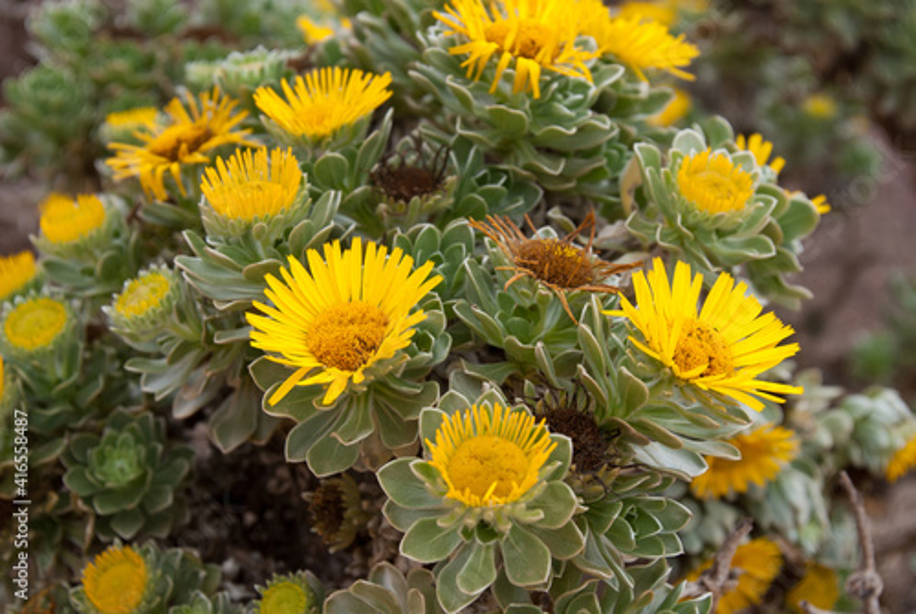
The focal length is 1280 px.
Which is nearer to us in this shot, the succulent plant seen at column 129, row 475 or the orange flower center seen at column 347, row 334? The orange flower center is nearer.
Which is nearer to us in this shot, the yellow flower seen at column 709, row 334 or the dry brown stem seen at column 719, row 567? The yellow flower is nearer.
Which is nearer to us in this shot, pixel column 28, row 334 or the spent flower head seen at column 554, row 259? The spent flower head seen at column 554, row 259 is nearer.
Find the distance between pixel column 28, row 334 and the orange flower center seen at column 347, row 334. Roughly 110mm in a straight line.
Need depth of pixel column 85, row 471 from the camera. Close to 347mm.
If I'm looking through this camera, how far away is pixel column 44, row 422? 356mm from the camera.
